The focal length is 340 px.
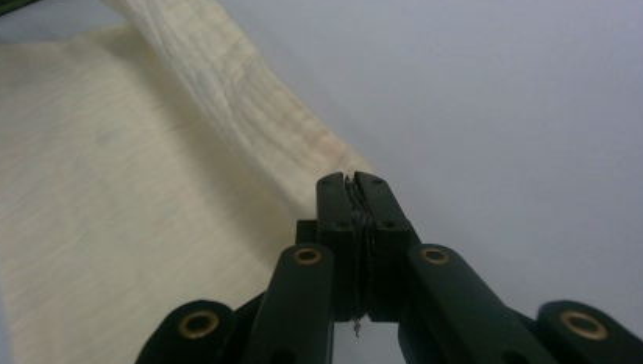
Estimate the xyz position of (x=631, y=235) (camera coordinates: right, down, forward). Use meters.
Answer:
(0.162, 0.028, 0.178)

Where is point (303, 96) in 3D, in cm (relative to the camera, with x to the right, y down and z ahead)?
(-1.3, -6.0, 23.8)

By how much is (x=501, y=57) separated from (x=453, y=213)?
0.476 ft

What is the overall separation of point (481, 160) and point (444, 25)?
0.136 meters

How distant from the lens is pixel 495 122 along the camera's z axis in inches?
8.69

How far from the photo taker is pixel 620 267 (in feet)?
0.555

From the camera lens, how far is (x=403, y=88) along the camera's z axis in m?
0.239

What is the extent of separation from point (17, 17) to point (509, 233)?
42.2 cm

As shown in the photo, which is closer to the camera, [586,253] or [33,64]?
[586,253]

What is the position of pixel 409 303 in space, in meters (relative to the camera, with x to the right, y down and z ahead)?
(0.018, 0.025, 0.071)

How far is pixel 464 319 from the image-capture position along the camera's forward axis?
0.177ft

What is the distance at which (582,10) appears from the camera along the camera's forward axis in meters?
0.284

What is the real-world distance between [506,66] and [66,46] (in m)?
0.347

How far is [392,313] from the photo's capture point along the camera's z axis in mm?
78

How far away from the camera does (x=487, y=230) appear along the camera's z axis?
0.593 feet

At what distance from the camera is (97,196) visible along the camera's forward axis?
198 millimetres

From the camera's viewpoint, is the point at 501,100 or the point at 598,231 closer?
the point at 598,231

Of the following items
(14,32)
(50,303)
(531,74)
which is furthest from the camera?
(14,32)

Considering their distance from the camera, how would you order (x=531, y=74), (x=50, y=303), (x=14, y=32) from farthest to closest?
(x=14, y=32) > (x=531, y=74) > (x=50, y=303)

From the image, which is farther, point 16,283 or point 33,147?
point 33,147

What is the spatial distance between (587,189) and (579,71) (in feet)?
0.348

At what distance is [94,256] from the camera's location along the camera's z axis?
0.584 feet

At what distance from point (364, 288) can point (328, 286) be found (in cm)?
2.4
